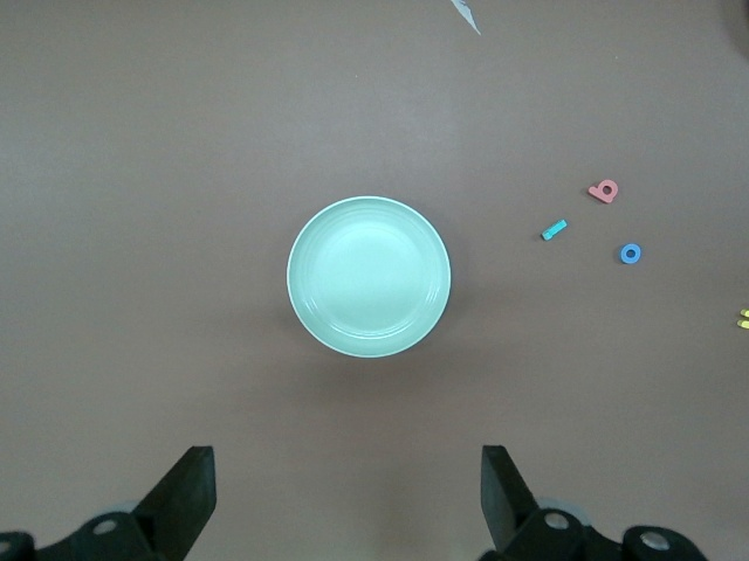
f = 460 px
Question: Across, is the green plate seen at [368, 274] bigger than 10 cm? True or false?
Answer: true

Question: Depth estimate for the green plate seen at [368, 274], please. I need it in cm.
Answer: 56.4 cm

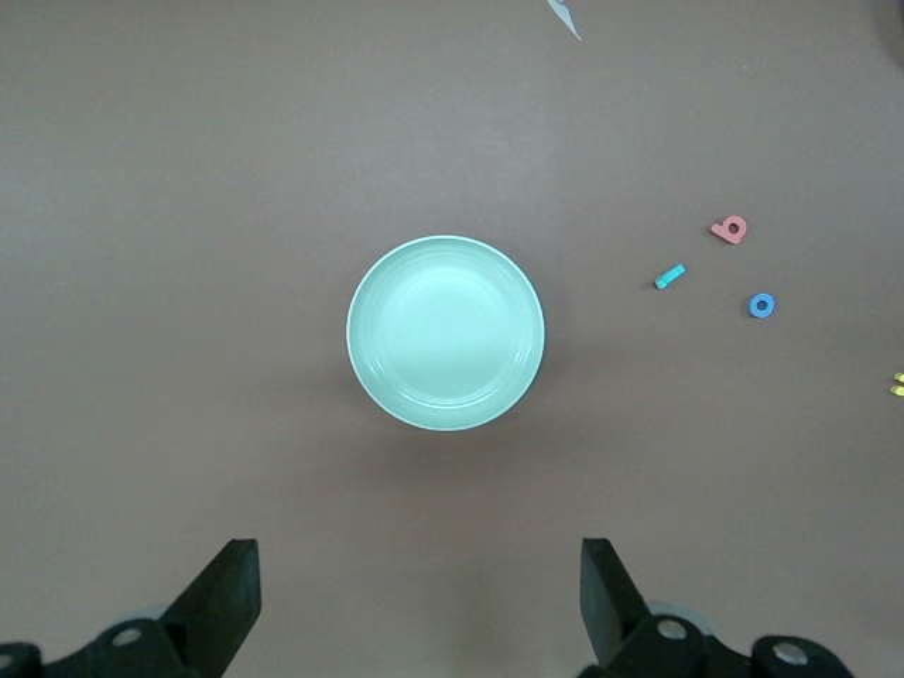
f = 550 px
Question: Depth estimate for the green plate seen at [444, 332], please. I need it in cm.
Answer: 56.4 cm

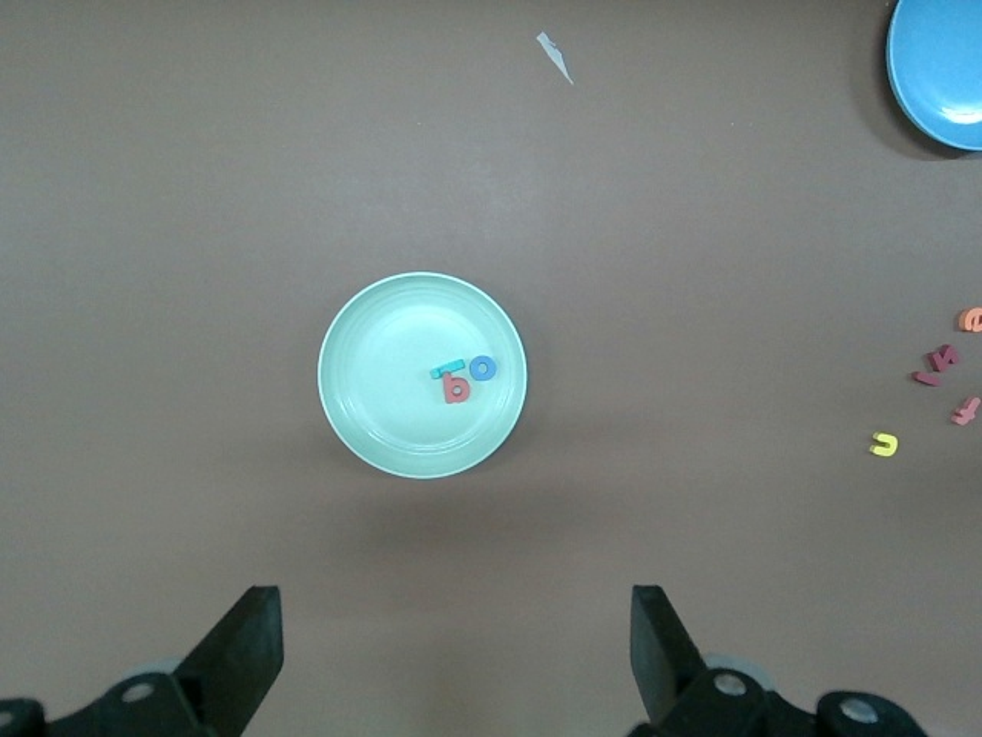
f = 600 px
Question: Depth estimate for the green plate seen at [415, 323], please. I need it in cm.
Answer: 57.6 cm

